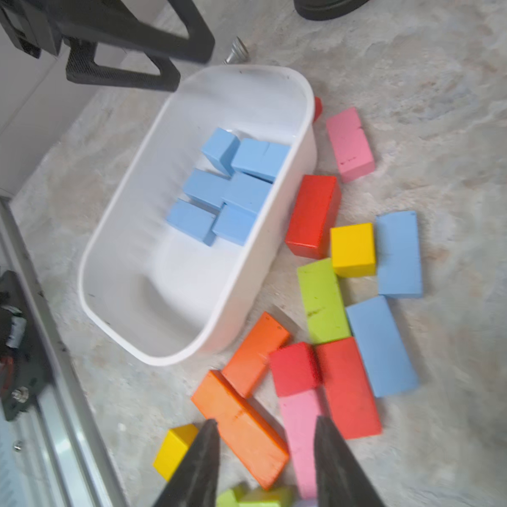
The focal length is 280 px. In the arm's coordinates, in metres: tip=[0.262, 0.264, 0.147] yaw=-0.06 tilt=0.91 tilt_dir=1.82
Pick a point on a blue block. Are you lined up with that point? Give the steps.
Blue block: at (390, 370)
Going straight down, the gripper lands at: (332, 412)
Offset right in the image: about 0.041 m
Offset up in the image: about 0.024 m
Image right, in the arm's axes = (cos(yaw), sin(yaw)) = (cos(-0.06), sin(-0.06)) = (0.998, -0.060)
Image up, in the arm's axes = (-sin(yaw), cos(yaw)) = (0.060, 0.998)
Move = offset right * image right + offset up * image up = 0.041 * (0.998, -0.060) + 0.024 * (0.060, 0.998) = (0.042, 0.021) m
Goal = tip + move = (0.262, 0.264) + (0.042, 0.021) = (0.304, 0.285) m
Length of the move = sqrt(0.042^2 + 0.021^2) = 0.047 m
Lined up (within 0.02 m)? 0.047 >= 0.02, so no
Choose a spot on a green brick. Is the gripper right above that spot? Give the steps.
Green brick: at (328, 326)
Going straight down, the gripper lands at: (332, 412)
Offset right in the image: about 0.002 m
Offset up in the image: about 0.055 m
Image right, in the arm's axes = (cos(yaw), sin(yaw)) = (cos(-0.06), sin(-0.06)) = (0.998, -0.060)
Image up, in the arm's axes = (-sin(yaw), cos(yaw)) = (0.060, 0.998)
Move = offset right * image right + offset up * image up = 0.002 * (0.998, -0.060) + 0.055 * (0.060, 0.998) = (0.005, 0.055) m
Goal = tip + move = (0.262, 0.264) + (0.005, 0.055) = (0.267, 0.319) m
Length of the move = sqrt(0.005^2 + 0.055^2) = 0.055 m
Lined up (within 0.02 m)? 0.055 >= 0.02, so no
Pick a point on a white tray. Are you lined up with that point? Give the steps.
White tray: at (167, 292)
Going straight down, the gripper lands at: (332, 412)
Offset right in the image: about -0.169 m
Offset up in the image: about 0.103 m
Image right, in the arm's axes = (cos(yaw), sin(yaw)) = (cos(-0.06), sin(-0.06)) = (0.998, -0.060)
Image up, in the arm's axes = (-sin(yaw), cos(yaw)) = (0.060, 0.998)
Move = offset right * image right + offset up * image up = -0.169 * (0.998, -0.060) + 0.103 * (0.060, 0.998) = (-0.162, 0.113) m
Goal = tip + move = (0.262, 0.264) + (-0.162, 0.113) = (0.100, 0.377) m
Length of the move = sqrt((-0.162)^2 + 0.113^2) = 0.198 m
Lined up (within 0.02 m)? 0.198 >= 0.02, so no
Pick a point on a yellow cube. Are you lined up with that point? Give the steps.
Yellow cube: at (351, 239)
Going straight down, the gripper lands at: (332, 412)
Offset right in the image: about 0.026 m
Offset up in the image: about 0.111 m
Image right, in the arm's axes = (cos(yaw), sin(yaw)) = (cos(-0.06), sin(-0.06)) = (0.998, -0.060)
Image up, in the arm's axes = (-sin(yaw), cos(yaw)) = (0.060, 0.998)
Move = offset right * image right + offset up * image up = 0.026 * (0.998, -0.060) + 0.111 * (0.060, 0.998) = (0.033, 0.109) m
Goal = tip + move = (0.262, 0.264) + (0.033, 0.109) = (0.295, 0.373) m
Length of the move = sqrt(0.033^2 + 0.109^2) = 0.114 m
Lined up (within 0.02 m)? 0.114 >= 0.02, so no
